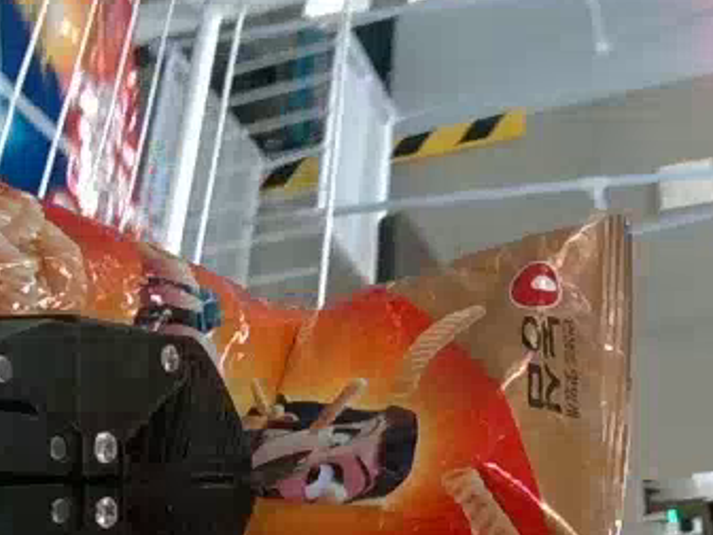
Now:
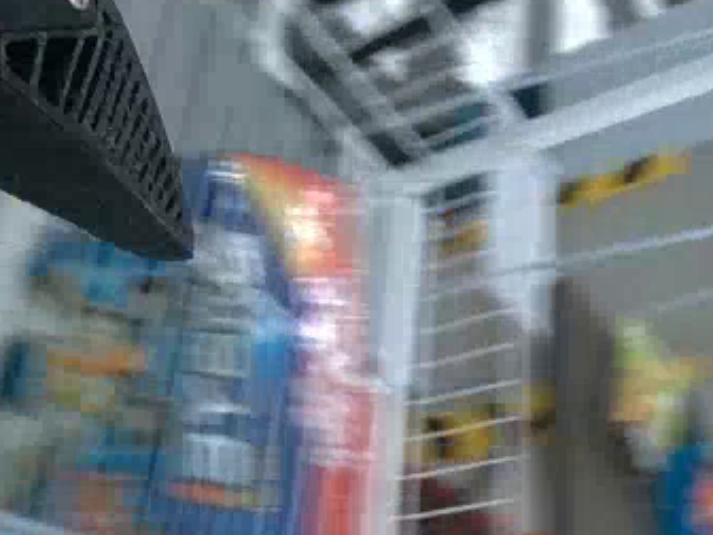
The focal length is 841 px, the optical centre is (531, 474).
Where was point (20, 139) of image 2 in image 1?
on the gripper
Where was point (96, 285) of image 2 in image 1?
out of view
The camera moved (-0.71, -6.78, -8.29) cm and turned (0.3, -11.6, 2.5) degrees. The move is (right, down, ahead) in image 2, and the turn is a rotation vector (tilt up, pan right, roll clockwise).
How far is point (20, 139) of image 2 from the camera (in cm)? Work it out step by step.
Match in image 1: it moves with the camera, so can't triangulate
Estimated depth ≈ 11.2 cm
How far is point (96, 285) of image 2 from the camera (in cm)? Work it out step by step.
Match in image 1: out of view, so can't triangulate
Estimated depth ≈ 51.1 cm
